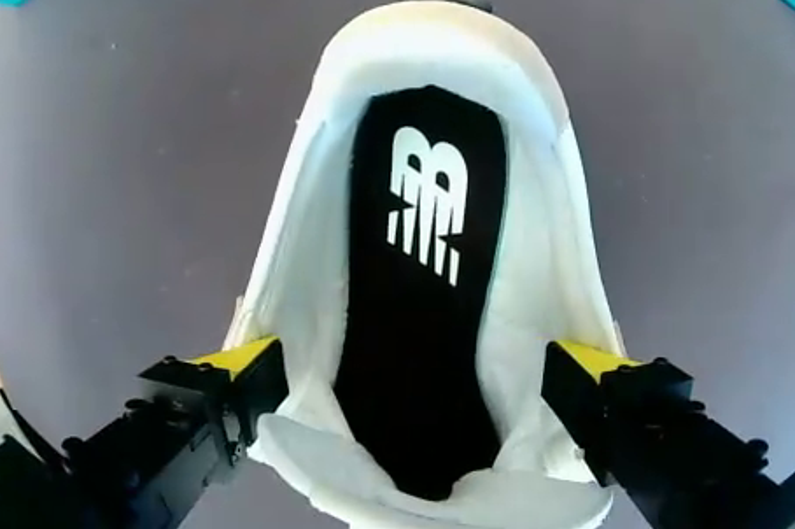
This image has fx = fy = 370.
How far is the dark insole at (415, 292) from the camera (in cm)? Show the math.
True span ≈ 5.3 cm
Edge pixels: (348, 290), (485, 295)
Span in the image = √((485 - 348)² + (295 - 290)²) = 137 px
Depth = focal length × true span / span in the image = 370 × 5.3 / 137 = 14.3 cm
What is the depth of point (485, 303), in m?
0.14
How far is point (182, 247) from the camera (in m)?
0.19
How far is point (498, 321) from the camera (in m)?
0.13
